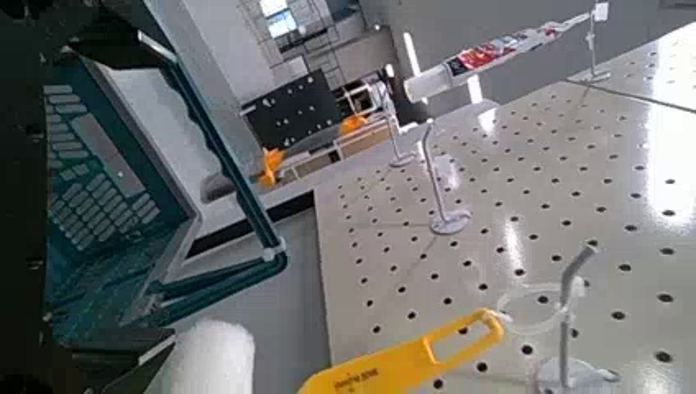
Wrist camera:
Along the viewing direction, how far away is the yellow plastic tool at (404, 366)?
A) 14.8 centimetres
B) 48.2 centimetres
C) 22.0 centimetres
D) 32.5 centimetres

A

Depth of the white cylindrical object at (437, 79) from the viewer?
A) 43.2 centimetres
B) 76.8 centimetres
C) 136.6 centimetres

A

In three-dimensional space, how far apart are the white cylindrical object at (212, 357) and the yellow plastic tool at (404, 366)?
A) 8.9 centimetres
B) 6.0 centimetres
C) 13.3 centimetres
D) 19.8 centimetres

A

